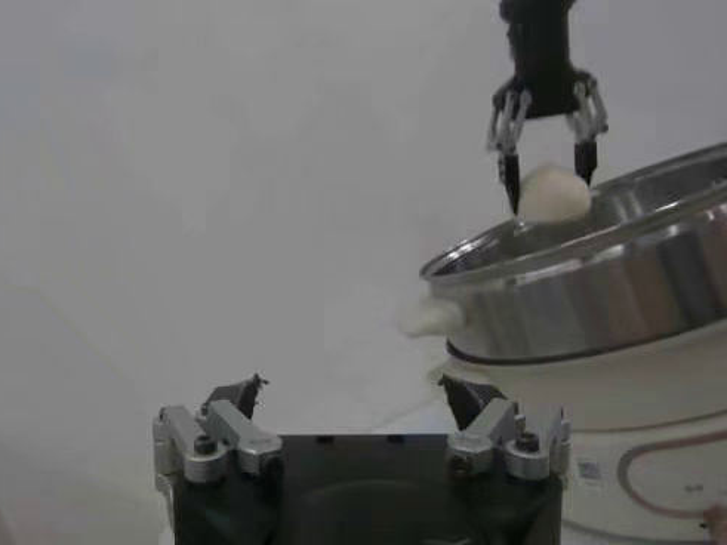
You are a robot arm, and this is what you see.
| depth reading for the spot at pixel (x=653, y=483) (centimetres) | 32.7 |
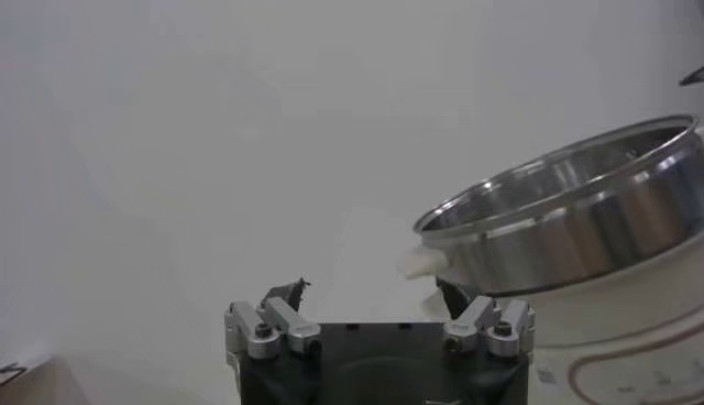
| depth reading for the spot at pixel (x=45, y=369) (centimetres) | 69.1 |
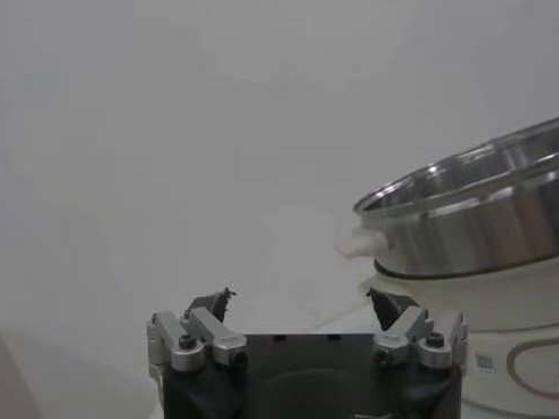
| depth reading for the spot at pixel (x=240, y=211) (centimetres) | 71.8 |
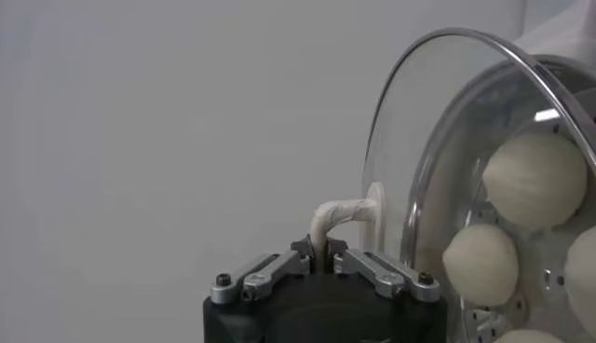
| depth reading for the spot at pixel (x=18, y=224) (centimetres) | 54.2 |
